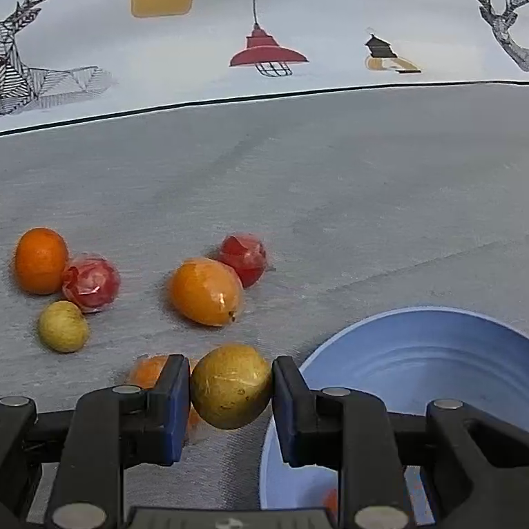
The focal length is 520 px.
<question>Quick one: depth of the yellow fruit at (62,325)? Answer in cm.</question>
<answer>25.5 cm</answer>
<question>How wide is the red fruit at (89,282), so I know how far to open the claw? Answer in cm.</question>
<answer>3.1 cm</answer>
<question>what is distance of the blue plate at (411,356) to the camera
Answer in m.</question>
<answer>0.274 m</answer>
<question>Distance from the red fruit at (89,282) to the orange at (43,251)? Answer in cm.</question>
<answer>3.2 cm</answer>
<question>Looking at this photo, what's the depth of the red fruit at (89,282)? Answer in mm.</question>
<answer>270 mm</answer>
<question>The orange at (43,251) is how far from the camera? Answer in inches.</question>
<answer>10.6 in</answer>
